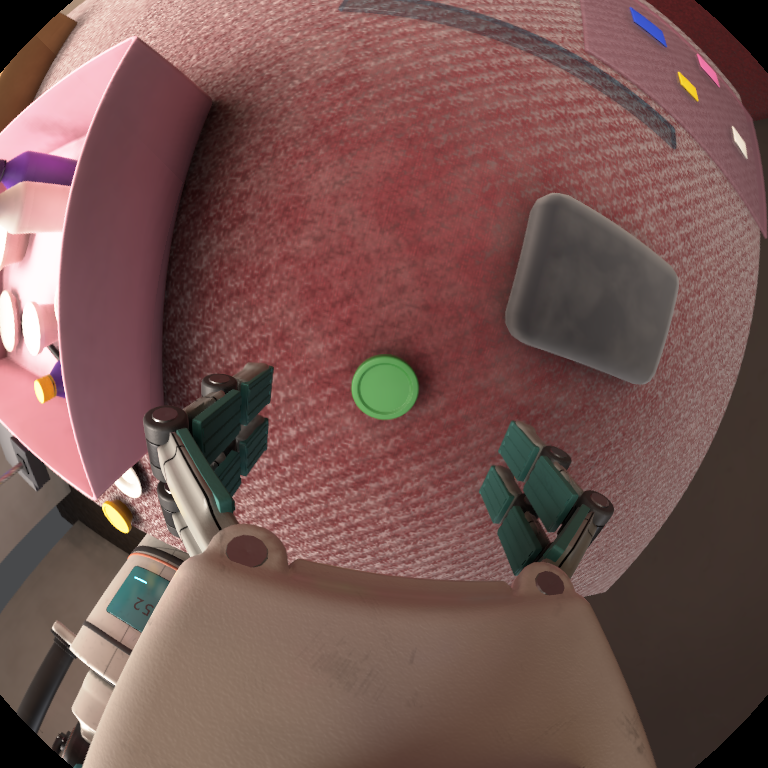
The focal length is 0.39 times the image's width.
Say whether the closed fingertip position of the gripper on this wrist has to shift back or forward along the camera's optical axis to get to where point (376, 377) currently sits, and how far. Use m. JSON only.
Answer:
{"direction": "forward", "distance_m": 0.090}

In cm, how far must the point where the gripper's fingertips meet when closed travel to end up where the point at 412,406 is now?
12.3

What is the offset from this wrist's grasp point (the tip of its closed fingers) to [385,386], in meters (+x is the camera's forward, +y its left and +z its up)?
(0.092, 0.000, 0.024)

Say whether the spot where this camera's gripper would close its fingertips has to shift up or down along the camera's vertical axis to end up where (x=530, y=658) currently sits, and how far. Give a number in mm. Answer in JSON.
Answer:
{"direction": "down", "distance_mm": 18}

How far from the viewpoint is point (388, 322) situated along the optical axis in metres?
0.242

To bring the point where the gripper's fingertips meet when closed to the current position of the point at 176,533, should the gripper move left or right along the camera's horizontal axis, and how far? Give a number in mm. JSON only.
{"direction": "left", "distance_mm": 76}

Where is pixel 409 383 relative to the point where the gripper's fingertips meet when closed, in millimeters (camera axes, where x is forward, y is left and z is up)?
(91, -19, 27)

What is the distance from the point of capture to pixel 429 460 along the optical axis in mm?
286

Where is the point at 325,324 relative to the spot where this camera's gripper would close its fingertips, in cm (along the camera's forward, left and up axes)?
(9.6, 5.0, 7.6)

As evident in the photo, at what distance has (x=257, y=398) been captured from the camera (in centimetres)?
12.0

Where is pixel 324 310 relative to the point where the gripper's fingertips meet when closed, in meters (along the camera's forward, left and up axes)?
(0.092, 0.051, 0.087)

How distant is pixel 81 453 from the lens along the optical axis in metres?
0.145

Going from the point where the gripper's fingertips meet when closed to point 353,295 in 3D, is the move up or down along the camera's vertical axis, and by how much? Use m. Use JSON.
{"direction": "up", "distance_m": 0.099}

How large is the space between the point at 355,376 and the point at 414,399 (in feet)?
0.168

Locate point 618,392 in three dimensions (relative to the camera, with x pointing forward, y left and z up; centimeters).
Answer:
(26.1, -26.2, -0.9)

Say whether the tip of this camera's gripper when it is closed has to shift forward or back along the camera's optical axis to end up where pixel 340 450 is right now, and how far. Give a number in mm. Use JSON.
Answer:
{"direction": "forward", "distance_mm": 136}

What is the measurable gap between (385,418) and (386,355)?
0.173 ft

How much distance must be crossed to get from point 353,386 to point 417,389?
0.051 meters

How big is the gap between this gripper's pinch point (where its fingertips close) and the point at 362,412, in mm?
124

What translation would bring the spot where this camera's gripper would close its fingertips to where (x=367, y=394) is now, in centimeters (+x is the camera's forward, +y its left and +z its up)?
(9.5, 1.5, 1.8)
